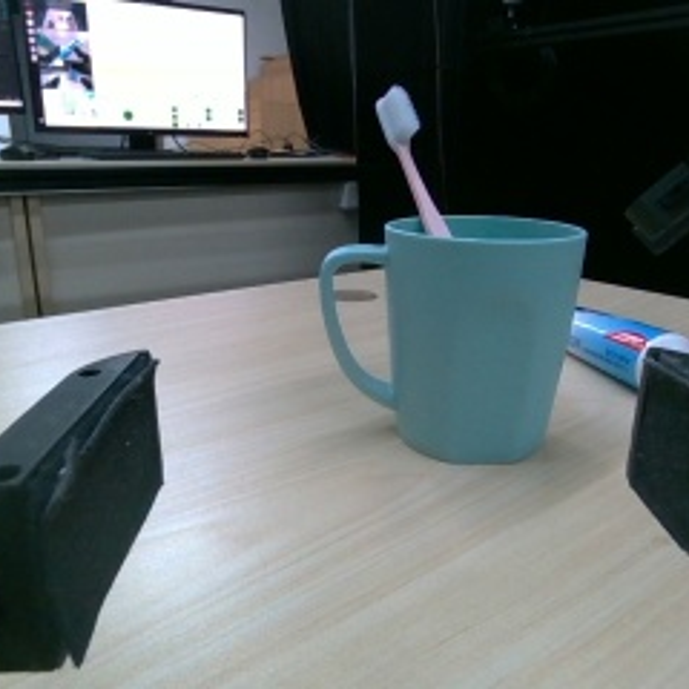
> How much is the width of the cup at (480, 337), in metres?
0.106
